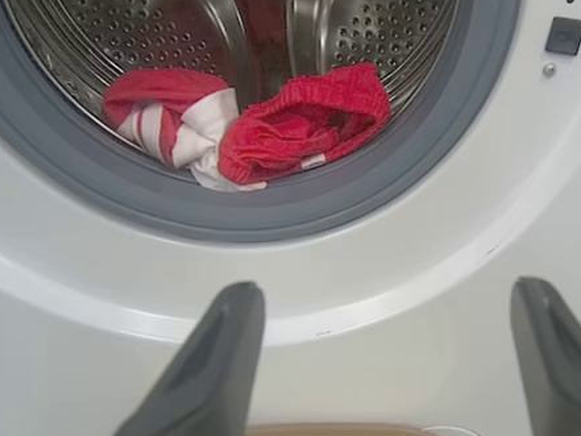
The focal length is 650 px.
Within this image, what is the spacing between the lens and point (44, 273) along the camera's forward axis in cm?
46.2

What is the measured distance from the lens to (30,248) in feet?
1.49

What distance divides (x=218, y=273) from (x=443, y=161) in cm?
17.7

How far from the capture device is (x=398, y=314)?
18.23 inches

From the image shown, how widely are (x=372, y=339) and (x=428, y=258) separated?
7.5 cm

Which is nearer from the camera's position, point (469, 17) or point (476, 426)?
point (469, 17)

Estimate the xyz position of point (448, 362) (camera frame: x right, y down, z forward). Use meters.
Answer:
(0.125, 0.116, 0.491)

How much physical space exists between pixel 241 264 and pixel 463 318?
0.17m

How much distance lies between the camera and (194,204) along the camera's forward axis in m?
0.44

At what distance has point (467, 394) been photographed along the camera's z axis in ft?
1.68

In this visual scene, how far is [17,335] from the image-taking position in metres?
0.47

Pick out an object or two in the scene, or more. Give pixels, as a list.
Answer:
- clothes [253,121]

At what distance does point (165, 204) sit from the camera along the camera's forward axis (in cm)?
44.2

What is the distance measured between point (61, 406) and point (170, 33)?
416mm

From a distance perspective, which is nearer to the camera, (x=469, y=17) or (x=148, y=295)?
(x=469, y=17)

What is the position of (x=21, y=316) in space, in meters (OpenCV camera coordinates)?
(-0.179, 0.068, 0.459)

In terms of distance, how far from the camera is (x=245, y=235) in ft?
1.48
